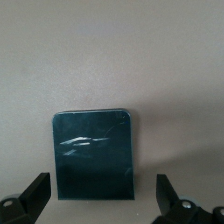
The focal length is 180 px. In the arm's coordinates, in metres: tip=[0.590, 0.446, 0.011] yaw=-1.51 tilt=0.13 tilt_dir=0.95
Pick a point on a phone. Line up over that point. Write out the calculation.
Phone: at (93, 154)
Where the gripper would land: (105, 177)
Offset right in the picture: about -0.011 m
Offset up in the picture: about 0.022 m
Picture right, in the arm's axes = (cos(yaw), sin(yaw)) = (cos(-1.51), sin(-1.51)) = (0.061, -0.998)
Picture up, in the arm's axes = (-sin(yaw), cos(yaw)) = (0.998, 0.061)
Move = offset right * picture right + offset up * picture up = -0.011 * (0.061, -0.998) + 0.022 * (0.998, 0.061) = (0.021, 0.012) m
Goal = tip + move = (0.590, 0.446) + (0.021, 0.012) = (0.611, 0.458) m
Length of the move = sqrt(0.021^2 + 0.012^2) = 0.024 m
Lined up before the move (within 0.02 m)? 0.024 >= 0.02, so no
